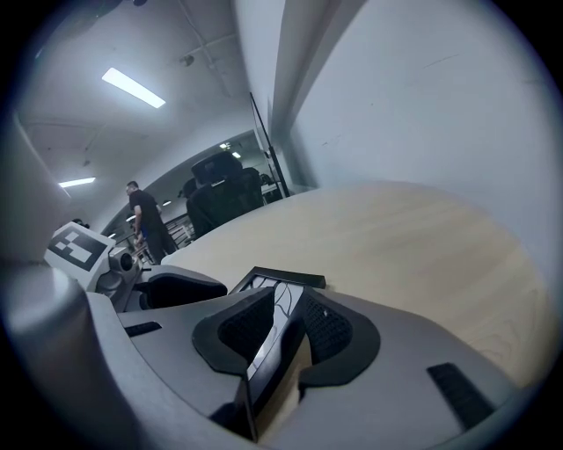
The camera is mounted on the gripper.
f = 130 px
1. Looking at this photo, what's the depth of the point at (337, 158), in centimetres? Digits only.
67.6
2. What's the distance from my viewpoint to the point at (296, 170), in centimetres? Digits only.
170.5
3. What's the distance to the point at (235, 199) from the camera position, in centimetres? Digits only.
85.4
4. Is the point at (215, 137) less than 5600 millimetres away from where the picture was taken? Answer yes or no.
yes
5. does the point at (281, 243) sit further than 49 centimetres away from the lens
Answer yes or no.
no
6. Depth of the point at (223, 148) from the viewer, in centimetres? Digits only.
282.4
